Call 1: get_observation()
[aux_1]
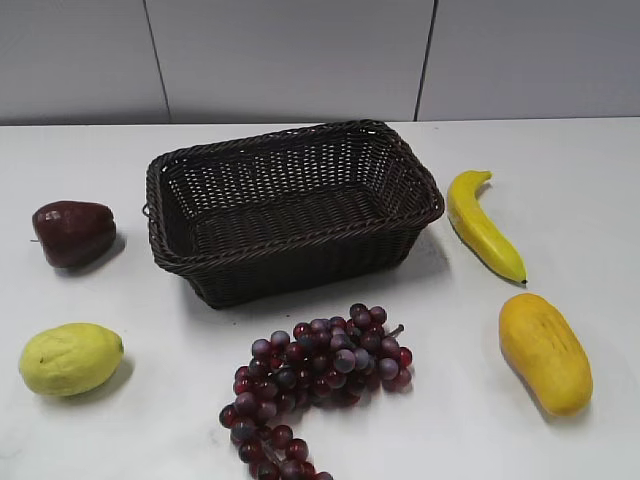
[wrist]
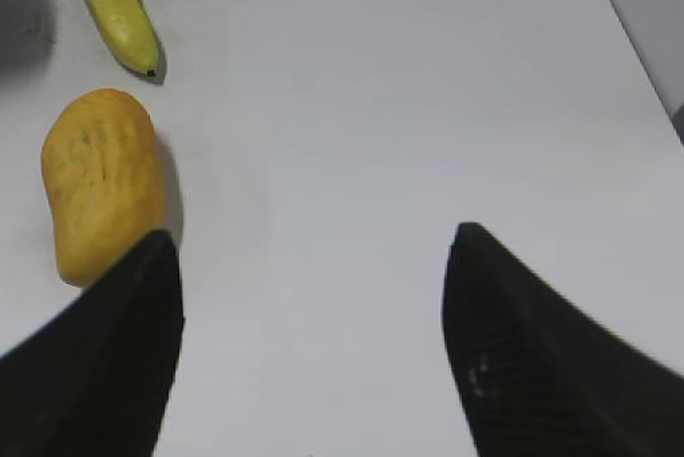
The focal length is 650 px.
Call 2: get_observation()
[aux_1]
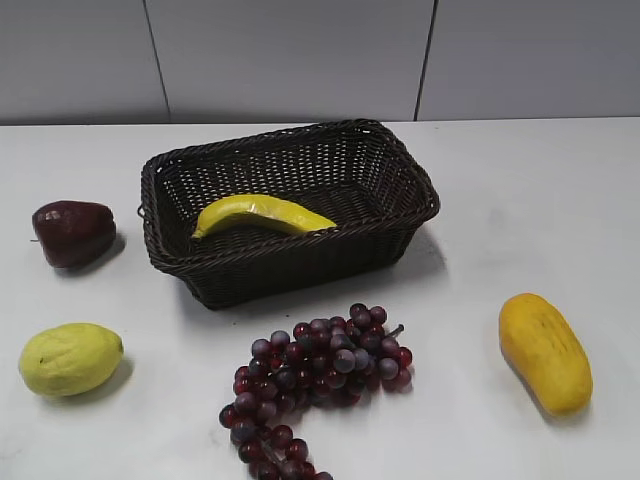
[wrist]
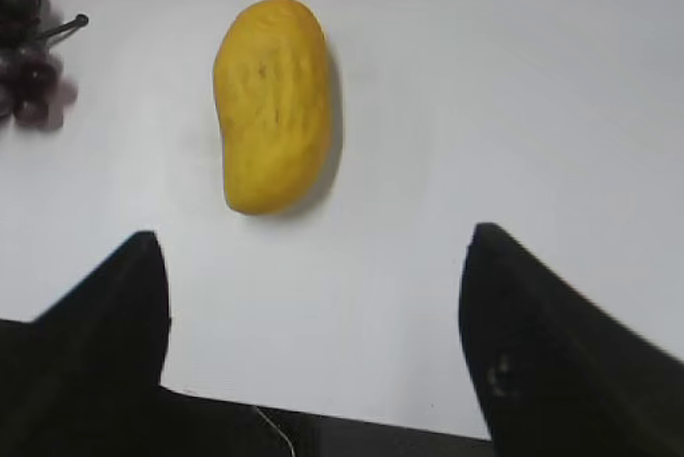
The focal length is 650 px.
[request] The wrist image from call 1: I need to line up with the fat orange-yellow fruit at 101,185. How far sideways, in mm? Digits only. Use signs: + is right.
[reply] -106
